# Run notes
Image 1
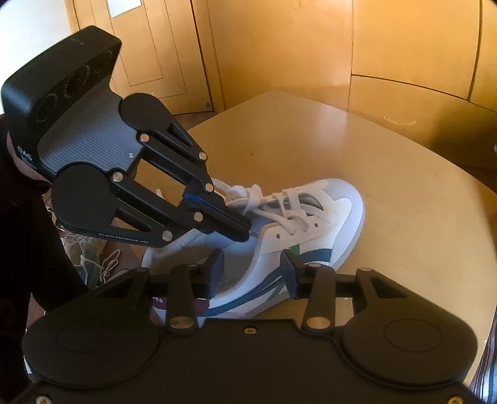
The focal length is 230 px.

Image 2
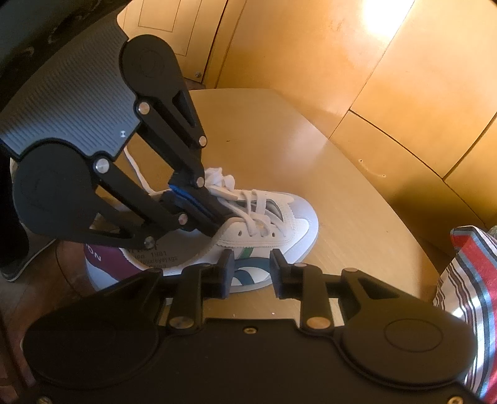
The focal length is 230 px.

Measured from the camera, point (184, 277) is 96mm away.
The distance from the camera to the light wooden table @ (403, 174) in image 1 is 330mm.
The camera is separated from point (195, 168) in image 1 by 144mm.
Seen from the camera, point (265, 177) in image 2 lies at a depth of 427mm.
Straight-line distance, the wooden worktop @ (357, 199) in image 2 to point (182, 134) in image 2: 449mm.
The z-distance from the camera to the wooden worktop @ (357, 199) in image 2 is 486mm.
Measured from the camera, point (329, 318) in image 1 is 65mm away.
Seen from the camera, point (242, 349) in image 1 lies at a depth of 54mm.
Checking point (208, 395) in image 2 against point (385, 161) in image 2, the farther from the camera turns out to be point (385, 161) in image 2.
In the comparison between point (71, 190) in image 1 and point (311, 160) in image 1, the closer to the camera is point (71, 190) in image 1.
